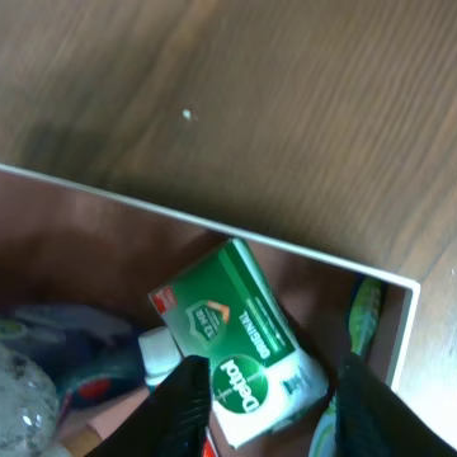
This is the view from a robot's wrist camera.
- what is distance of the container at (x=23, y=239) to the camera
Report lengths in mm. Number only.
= 218
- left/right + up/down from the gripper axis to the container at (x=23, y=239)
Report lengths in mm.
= 127 to the left, then 29 down
